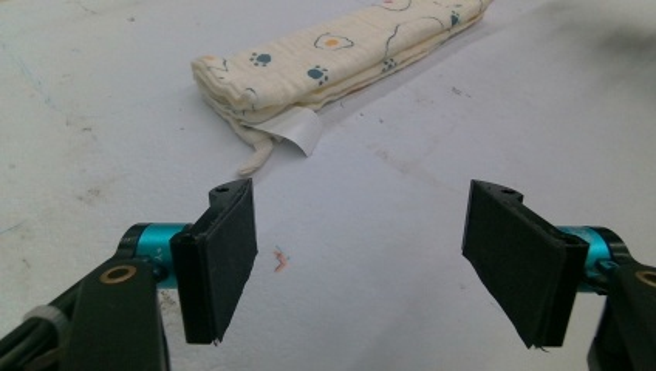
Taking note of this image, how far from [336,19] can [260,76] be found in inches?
4.29

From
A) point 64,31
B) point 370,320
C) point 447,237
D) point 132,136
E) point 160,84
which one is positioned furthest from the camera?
point 64,31

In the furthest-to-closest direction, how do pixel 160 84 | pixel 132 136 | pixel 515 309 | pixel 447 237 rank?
1. pixel 160 84
2. pixel 132 136
3. pixel 447 237
4. pixel 515 309

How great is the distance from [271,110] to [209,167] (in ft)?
0.16

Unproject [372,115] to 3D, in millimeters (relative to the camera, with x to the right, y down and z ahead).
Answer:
(30, -49, 234)

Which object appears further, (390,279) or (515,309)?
(390,279)

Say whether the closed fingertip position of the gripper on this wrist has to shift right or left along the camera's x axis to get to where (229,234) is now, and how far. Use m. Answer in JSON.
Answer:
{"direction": "left", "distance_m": 0.034}

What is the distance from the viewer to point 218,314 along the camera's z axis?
7.5 centimetres

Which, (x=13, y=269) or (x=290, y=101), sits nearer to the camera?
(x=13, y=269)

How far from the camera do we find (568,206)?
19.6 cm

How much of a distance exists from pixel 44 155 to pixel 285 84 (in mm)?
145

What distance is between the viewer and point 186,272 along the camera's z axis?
0.233 ft

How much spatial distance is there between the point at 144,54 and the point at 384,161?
0.21 metres

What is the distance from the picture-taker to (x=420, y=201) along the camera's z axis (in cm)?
19.0

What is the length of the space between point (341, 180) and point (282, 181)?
0.03m

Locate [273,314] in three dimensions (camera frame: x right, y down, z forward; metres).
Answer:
(-0.024, 0.056, 0.146)

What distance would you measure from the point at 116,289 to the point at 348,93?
212mm

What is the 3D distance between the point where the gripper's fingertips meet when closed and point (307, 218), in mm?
68

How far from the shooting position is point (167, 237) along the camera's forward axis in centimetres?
7.7

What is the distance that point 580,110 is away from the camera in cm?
25.7

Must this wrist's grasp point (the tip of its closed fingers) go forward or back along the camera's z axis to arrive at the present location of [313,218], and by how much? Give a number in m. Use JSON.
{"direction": "forward", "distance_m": 0.064}

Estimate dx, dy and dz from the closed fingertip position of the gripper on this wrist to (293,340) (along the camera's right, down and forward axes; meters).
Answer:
(-0.024, 0.057, 0.026)

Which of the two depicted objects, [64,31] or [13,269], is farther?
[64,31]

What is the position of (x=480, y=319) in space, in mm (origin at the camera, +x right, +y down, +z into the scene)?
(69, 61, 151)

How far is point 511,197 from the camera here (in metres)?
0.09

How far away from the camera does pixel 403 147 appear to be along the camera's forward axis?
21.6 centimetres

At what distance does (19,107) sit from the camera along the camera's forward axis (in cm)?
21.5
